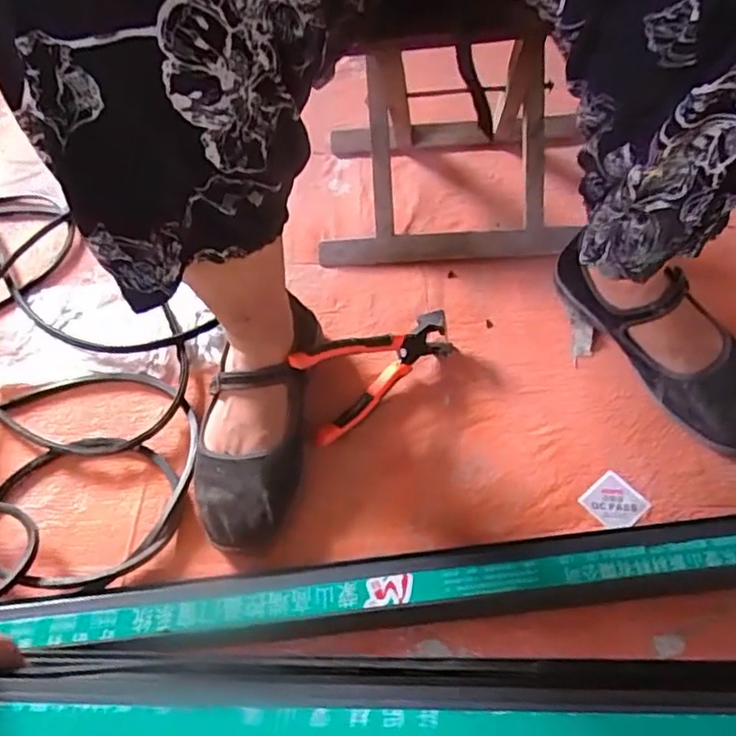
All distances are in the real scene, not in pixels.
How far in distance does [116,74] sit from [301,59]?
0.296ft

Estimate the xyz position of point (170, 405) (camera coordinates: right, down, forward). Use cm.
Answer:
(-19.5, 3.7, 62.1)

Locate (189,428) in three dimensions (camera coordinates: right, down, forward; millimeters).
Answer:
(-170, 58, 600)

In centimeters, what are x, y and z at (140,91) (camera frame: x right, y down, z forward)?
(-9.1, -11.1, 25.2)

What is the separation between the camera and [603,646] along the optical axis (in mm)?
454

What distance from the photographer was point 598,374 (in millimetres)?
603

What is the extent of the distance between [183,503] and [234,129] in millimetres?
359

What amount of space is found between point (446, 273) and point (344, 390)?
0.614 feet

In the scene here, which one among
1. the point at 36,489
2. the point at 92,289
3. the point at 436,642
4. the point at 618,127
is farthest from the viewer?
the point at 92,289

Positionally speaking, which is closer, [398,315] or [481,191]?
[398,315]

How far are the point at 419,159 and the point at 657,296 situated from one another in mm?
389

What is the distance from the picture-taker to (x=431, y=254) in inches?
27.78

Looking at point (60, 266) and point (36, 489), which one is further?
point (60, 266)

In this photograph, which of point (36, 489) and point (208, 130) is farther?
point (36, 489)

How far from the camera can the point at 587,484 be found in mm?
537

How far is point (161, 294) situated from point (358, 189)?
48.0cm

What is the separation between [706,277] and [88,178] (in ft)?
2.133

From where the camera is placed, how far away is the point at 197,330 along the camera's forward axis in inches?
26.05

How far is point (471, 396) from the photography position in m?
0.600

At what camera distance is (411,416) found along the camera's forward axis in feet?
1.950

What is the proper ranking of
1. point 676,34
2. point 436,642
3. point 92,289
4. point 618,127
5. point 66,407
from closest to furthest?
point 676,34 < point 618,127 < point 436,642 < point 66,407 < point 92,289

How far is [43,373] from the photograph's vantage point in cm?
66.2

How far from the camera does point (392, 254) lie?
2.321 ft
